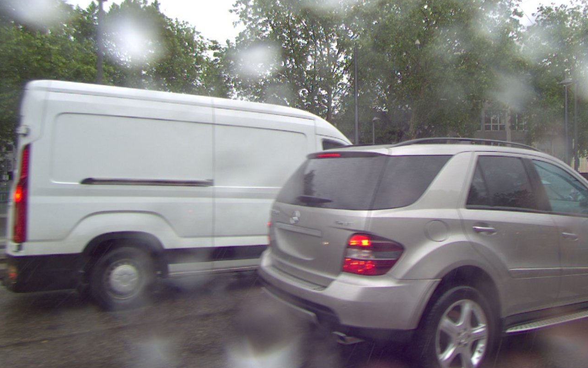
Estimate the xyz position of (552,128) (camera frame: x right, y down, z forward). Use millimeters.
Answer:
(29878, -6137, 50675)

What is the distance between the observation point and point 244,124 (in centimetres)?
580

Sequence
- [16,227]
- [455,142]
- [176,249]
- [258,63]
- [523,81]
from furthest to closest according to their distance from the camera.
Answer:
[455,142] > [523,81] > [258,63] > [176,249] > [16,227]

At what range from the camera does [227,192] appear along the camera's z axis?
225 inches

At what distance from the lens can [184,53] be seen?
5.30 metres

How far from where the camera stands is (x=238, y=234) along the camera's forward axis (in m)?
5.79

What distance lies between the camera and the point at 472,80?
33.2 m

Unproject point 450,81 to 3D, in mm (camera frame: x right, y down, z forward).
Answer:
(11528, -7238, 32543)

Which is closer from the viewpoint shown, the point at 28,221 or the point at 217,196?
the point at 28,221

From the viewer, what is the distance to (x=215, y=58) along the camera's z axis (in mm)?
5533

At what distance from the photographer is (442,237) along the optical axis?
3211mm

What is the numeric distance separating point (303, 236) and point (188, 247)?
2.39 meters

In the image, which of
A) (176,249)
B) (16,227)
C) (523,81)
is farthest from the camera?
(523,81)

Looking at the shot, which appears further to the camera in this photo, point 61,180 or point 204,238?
point 204,238

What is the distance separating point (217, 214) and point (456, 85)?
31161 mm

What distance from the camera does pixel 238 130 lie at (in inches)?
229

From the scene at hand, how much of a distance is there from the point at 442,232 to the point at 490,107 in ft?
191

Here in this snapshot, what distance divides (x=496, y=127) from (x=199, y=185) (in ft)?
211

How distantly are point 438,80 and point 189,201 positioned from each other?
32536 millimetres

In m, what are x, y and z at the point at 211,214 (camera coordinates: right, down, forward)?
(-1.00, 0.35, 5.60)

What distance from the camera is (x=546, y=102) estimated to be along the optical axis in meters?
47.0

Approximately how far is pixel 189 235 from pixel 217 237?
341mm

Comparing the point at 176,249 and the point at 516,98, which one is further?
the point at 516,98
